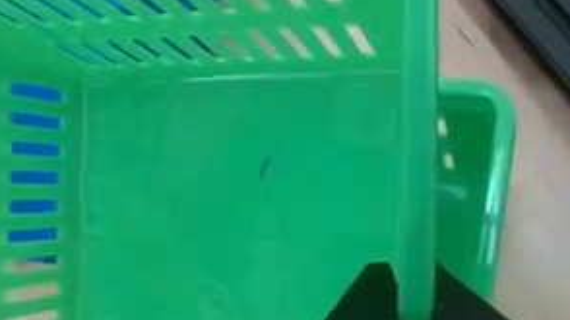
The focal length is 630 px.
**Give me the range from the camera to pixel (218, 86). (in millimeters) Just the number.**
160

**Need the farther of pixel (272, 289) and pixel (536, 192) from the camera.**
pixel (536, 192)

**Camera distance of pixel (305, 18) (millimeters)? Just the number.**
126

